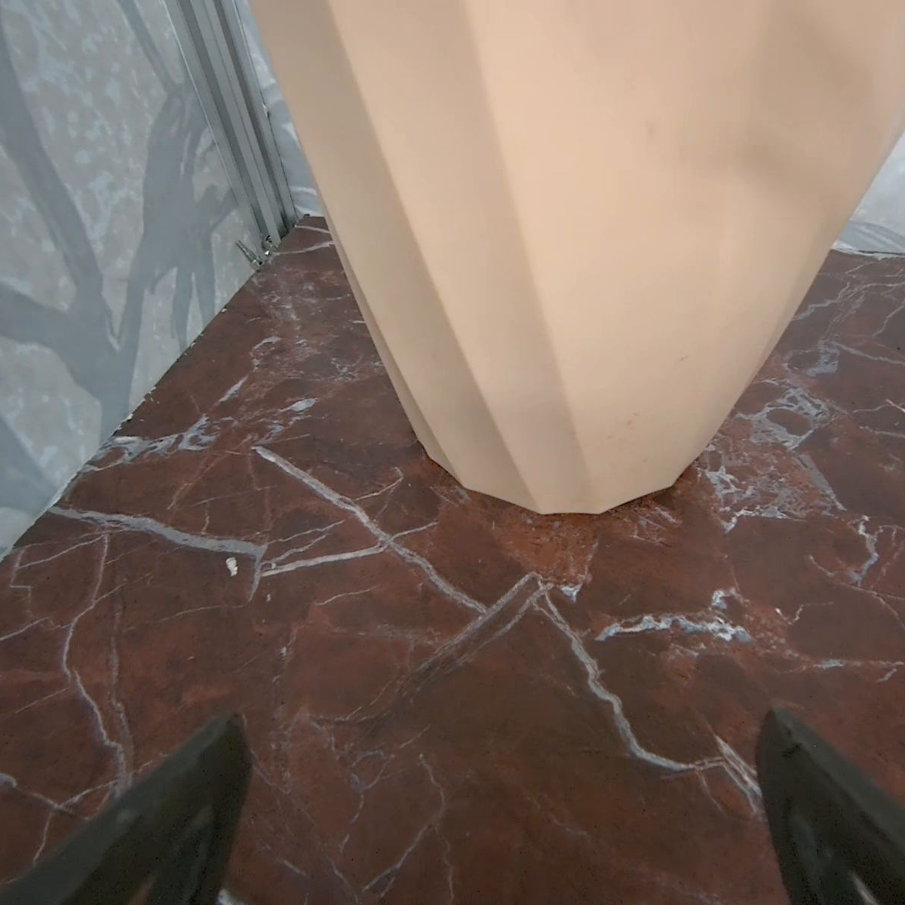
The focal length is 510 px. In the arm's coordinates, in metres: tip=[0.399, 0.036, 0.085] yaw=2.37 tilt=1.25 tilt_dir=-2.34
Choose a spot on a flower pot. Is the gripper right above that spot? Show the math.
Flower pot: at (562, 235)
Where the gripper would land: (506, 826)
Gap right in the picture ≈ 0.015 m
Gap up in the picture ≈ 0.080 m
Picture right, in the arm's axes = (cos(yaw), sin(yaw)) = (cos(2.37), sin(2.37)) = (-0.717, 0.697)
Picture up, in the arm's axes = (-sin(yaw), cos(yaw)) = (-0.697, -0.717)
Move = gap right × picture right + gap up × picture up = 0.015 × (-0.717, 0.697) + 0.080 × (-0.697, -0.717) = (-0.067, -0.047) m
Goal = tip + move = (0.399, 0.036) + (-0.067, -0.047) = (0.332, -0.011) m
Distance to move = √((-0.067)² + (-0.047)²) = 0.082 m
Lined up (within 0.02 m)? 0.082 ≥ 0.02, so no
